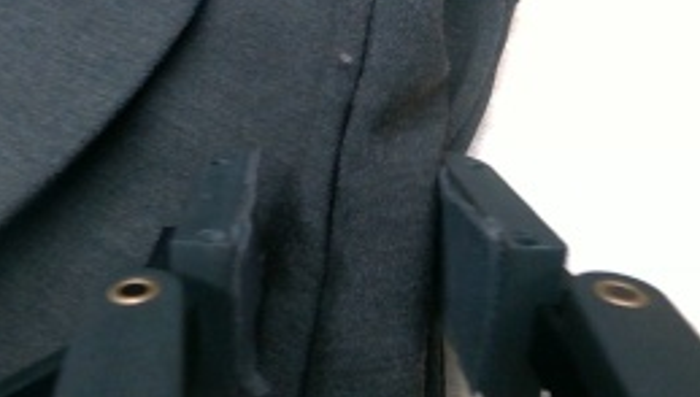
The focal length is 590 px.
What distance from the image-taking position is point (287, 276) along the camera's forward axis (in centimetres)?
9.3

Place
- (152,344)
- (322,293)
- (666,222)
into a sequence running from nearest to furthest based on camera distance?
(152,344)
(322,293)
(666,222)

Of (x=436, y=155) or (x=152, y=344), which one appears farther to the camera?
(x=436, y=155)

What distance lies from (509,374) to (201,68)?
7.9cm

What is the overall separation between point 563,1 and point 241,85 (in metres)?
0.08

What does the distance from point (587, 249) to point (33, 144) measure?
10.7 centimetres

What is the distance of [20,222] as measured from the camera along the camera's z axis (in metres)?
0.10

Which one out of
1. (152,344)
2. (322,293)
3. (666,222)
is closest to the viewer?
(152,344)

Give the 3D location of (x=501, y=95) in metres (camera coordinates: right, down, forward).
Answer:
(0.030, -0.021, 0.120)

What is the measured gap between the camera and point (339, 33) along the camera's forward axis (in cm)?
10.9

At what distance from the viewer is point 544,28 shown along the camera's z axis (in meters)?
0.14

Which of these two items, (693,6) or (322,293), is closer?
(322,293)

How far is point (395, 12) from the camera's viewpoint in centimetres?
10.4

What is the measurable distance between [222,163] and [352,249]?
2.5 centimetres

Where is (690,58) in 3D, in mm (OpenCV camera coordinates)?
(72, -30, 132)

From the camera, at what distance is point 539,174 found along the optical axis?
12.1cm

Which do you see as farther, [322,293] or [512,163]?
[512,163]

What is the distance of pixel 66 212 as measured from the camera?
10.3 cm

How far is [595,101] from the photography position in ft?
0.42

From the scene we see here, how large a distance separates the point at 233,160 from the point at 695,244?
86 millimetres

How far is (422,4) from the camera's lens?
10.5 cm

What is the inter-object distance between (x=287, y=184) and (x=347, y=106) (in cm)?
1.7

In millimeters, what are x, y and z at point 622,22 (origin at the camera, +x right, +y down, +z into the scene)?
(61, -40, 136)
